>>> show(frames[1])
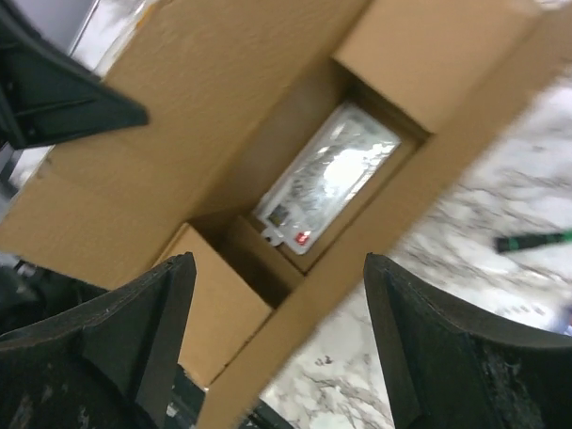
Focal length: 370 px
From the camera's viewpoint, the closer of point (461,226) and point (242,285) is point (242,285).
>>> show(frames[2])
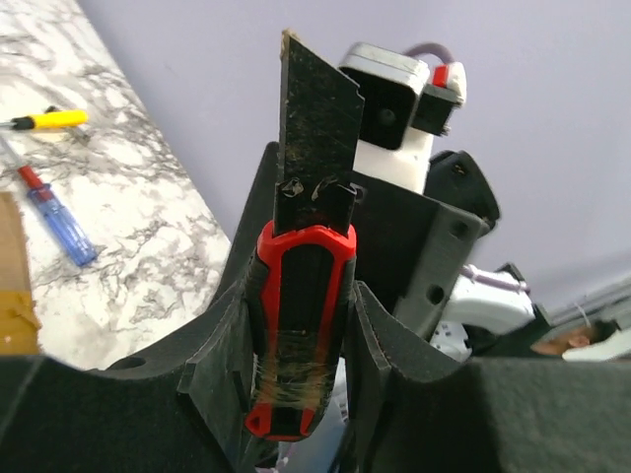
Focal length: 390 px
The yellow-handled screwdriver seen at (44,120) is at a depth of 460 mm.
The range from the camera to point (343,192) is 108 mm.
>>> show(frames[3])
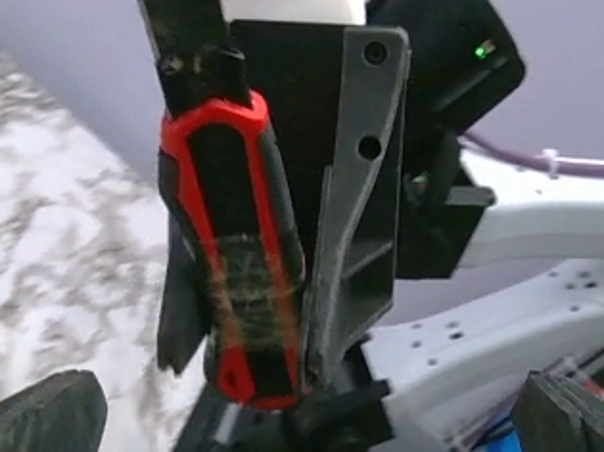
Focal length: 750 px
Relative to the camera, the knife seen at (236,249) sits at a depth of 217 mm.
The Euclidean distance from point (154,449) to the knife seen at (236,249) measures 383 mm.
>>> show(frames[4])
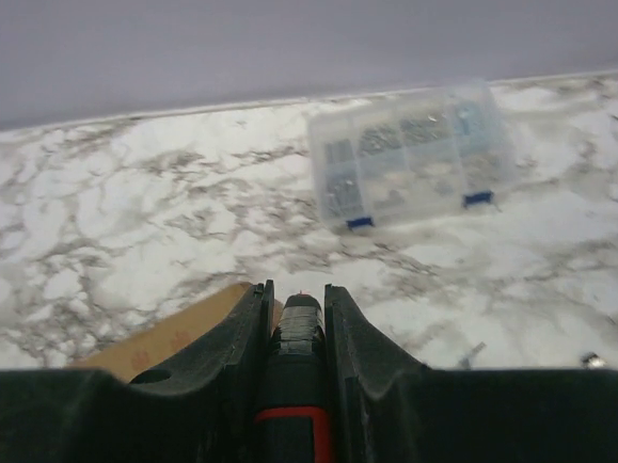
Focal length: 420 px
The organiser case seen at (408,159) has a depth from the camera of 435 mm.
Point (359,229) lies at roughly 464 mm from the camera.
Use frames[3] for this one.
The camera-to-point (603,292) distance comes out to 513 mm.
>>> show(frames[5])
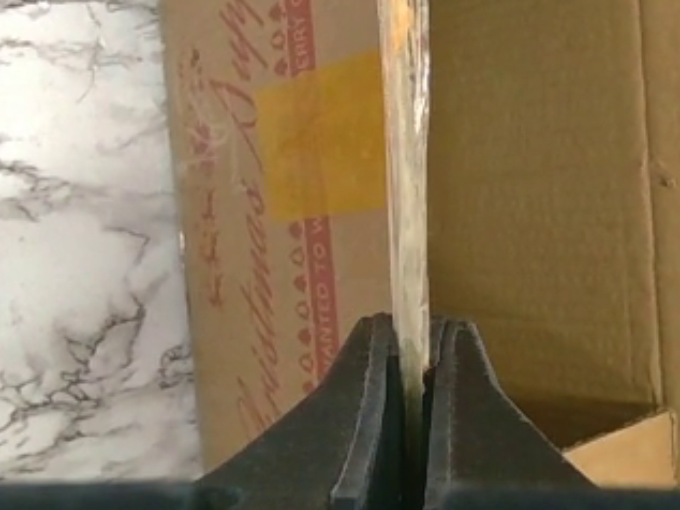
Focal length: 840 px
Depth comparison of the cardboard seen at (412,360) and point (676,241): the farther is point (676,241).
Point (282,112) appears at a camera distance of 258 mm.
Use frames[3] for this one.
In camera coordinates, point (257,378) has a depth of 266 mm.
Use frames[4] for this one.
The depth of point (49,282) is 552 mm.
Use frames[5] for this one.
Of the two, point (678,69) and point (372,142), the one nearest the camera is point (372,142).
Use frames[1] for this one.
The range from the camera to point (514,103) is 229 mm.
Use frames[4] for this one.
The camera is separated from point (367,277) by 441 mm.
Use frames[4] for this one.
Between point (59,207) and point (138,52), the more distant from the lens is point (59,207).
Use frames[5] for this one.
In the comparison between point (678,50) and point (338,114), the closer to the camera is point (338,114).
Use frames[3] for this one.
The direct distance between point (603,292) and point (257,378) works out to 335 mm.
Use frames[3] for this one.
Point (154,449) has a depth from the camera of 553 mm.
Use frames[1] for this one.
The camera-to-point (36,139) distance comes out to 248 mm.
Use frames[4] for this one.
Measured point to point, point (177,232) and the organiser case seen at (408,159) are 293 mm apart.
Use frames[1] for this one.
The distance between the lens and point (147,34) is 250 mm.
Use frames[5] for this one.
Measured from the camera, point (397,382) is 115 mm away.
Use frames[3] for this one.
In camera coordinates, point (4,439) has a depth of 111 mm.
